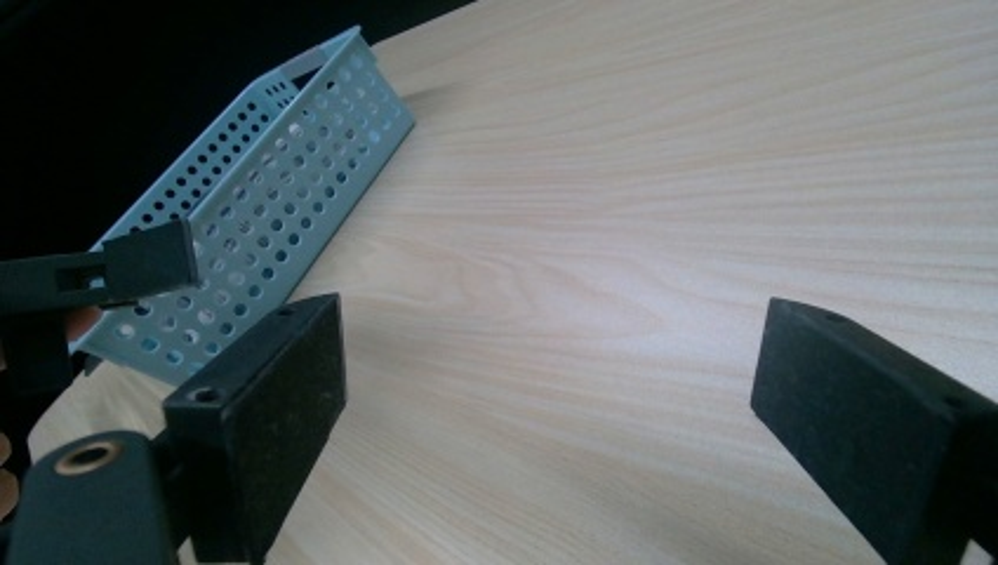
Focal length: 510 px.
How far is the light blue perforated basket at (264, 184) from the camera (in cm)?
34.6
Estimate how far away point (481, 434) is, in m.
0.197
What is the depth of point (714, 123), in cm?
22.9
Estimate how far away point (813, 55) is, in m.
0.220
